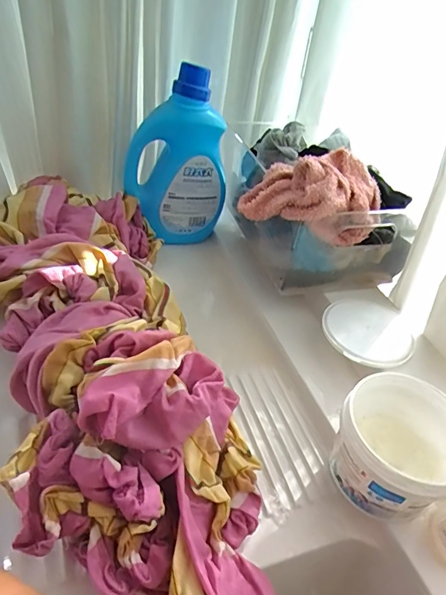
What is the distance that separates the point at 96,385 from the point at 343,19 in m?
0.708

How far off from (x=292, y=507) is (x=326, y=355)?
233 mm

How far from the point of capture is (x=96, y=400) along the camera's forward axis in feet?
1.133

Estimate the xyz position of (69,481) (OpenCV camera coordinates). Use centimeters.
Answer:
(-12.9, 15.5, 36.9)

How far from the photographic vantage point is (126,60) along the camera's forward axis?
2.372 feet

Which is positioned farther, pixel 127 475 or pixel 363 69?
pixel 363 69

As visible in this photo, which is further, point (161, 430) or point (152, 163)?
point (152, 163)

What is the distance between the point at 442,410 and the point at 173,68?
639mm

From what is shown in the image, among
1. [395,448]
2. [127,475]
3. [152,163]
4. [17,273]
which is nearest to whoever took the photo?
[127,475]

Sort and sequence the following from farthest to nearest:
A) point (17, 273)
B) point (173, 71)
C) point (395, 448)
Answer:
point (173, 71) > point (17, 273) > point (395, 448)

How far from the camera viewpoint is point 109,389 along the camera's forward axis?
0.359m

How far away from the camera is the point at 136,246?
0.708 metres

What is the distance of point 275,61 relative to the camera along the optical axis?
0.800 meters

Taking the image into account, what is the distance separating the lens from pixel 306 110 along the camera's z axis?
0.814 metres

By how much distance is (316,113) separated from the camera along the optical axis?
2.697 ft

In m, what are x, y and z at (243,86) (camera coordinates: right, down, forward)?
(0.039, -0.390, 0.815)

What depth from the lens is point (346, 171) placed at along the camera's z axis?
583mm

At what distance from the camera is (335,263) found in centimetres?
63.2

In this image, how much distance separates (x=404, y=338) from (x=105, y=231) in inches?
17.75

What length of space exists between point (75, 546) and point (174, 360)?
0.604ft

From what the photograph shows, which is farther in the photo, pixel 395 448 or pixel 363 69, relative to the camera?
pixel 363 69

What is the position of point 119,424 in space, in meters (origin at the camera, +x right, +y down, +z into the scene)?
(-0.085, 0.104, 0.360)

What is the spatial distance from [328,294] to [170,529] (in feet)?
1.322
